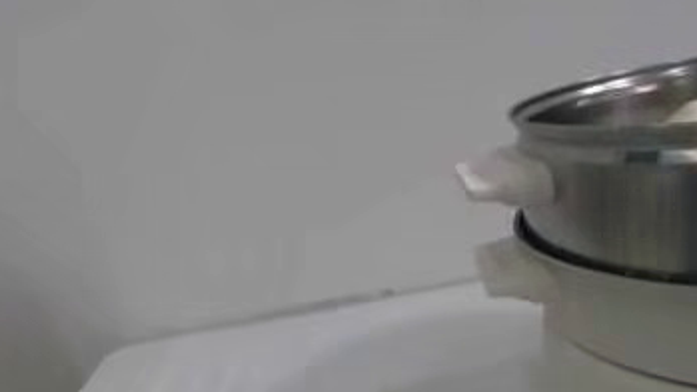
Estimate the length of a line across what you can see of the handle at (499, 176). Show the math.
Real span ≈ 5.6 cm
Endpoints: (456, 176), (552, 176)
Apparent span = 552 - 456 = 96 px
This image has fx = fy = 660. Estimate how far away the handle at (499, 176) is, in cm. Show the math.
Depth = focal length * real span / apparent span = 660 * 5.6 / 96 = 38.5 cm
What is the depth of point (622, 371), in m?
0.349
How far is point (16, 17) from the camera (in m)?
0.655
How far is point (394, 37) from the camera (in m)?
0.669
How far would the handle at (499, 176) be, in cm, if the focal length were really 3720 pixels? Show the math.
Depth = focal length * real span / apparent span = 3720 * 5.6 / 96 = 217.0 cm
